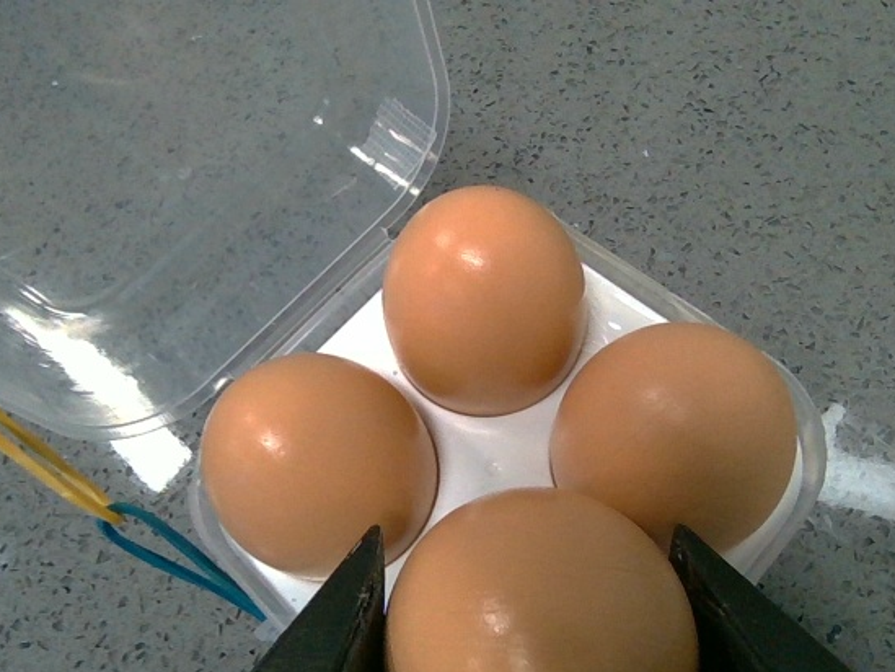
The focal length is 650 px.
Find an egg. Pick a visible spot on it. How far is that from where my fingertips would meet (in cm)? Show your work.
Where the fingertips would meet: pixel (510, 546), depth ≈ 10.0 cm
Egg: pixel (540, 646), depth ≈ 6.8 cm
Ahead = object depth - fingertip depth = 6.8 - 10.0 = -3.2 cm
Right of the fingertips ≈ 0.1 cm
Down from the fingertips ≈ 0.4 cm
Distance = sqrt(ahead^2 + right^2 + down^2) = sqrt((-3.2)^2 + 0.1^2 + 0.4^2) = 3.2 cm
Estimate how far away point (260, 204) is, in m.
0.206
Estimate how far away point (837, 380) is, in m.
0.153
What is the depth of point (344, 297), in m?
0.152
